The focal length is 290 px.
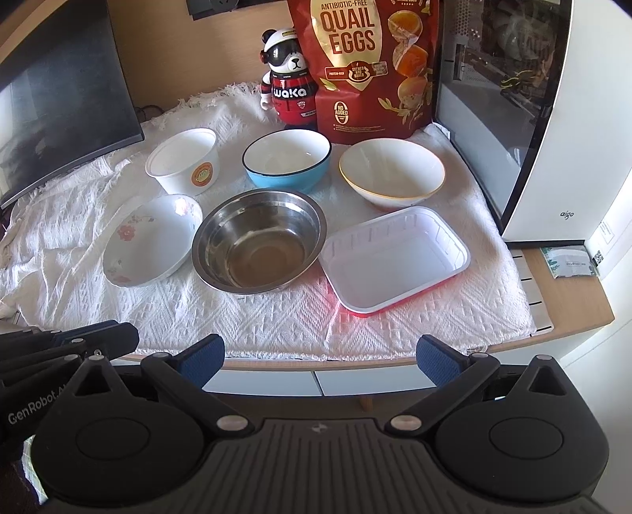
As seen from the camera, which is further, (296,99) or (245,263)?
(296,99)

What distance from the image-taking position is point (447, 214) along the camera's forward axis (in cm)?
41.4

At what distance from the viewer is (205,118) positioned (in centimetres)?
57.5

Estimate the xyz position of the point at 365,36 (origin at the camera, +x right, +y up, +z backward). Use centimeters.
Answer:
(7.8, 37.9, -37.6)

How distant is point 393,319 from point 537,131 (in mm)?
278

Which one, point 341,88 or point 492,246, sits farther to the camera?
point 341,88

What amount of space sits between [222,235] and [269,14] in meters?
0.475

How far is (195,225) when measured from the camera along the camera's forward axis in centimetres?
43.0

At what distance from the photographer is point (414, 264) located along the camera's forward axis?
37.1 cm

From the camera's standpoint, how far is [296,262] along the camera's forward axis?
387 millimetres

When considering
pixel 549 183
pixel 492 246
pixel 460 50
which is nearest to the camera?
pixel 549 183

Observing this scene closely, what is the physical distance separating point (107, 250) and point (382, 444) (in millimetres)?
502

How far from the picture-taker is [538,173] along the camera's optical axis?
0.847ft

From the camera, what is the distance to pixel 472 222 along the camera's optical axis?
0.390m

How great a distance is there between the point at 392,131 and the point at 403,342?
0.413m

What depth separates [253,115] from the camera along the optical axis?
58.3cm

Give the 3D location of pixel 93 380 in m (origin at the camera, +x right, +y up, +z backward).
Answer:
(-0.068, -0.035, -0.065)

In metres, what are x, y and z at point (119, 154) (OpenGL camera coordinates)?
(-0.455, 0.255, -0.526)

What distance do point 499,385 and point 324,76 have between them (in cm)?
52.4

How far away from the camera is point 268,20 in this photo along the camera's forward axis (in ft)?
1.456

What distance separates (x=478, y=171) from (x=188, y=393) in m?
0.481

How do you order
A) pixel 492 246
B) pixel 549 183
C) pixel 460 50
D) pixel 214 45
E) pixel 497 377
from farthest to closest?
pixel 214 45 → pixel 460 50 → pixel 492 246 → pixel 549 183 → pixel 497 377

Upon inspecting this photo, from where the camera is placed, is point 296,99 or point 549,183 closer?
point 549,183
